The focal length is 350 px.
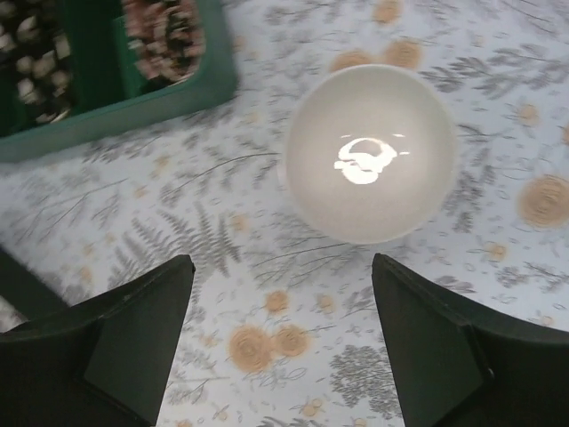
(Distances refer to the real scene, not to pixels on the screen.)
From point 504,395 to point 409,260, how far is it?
0.787ft

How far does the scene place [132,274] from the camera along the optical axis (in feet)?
1.167

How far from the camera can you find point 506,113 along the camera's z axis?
267 millimetres

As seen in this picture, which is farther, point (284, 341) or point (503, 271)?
point (284, 341)

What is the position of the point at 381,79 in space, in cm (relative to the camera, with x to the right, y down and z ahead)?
(6.5, -9.3, 23.3)

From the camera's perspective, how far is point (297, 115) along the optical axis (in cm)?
24.8

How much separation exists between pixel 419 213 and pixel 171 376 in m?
0.290

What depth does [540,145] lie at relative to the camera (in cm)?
26.3

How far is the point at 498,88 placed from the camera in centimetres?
26.7

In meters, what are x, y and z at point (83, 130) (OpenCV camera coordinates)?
(-0.172, -0.074, 0.294)

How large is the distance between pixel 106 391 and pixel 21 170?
0.400 meters

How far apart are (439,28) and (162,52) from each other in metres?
0.216

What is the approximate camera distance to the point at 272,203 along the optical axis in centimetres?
31.5

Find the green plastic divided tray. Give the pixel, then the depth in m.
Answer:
(133,112), 0.275 m

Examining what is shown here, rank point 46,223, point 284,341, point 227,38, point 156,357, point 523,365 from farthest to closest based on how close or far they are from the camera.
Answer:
1. point 46,223
2. point 284,341
3. point 227,38
4. point 156,357
5. point 523,365

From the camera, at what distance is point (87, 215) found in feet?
1.191

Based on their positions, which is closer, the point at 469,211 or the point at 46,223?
the point at 469,211

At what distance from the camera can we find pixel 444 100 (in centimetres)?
27.6
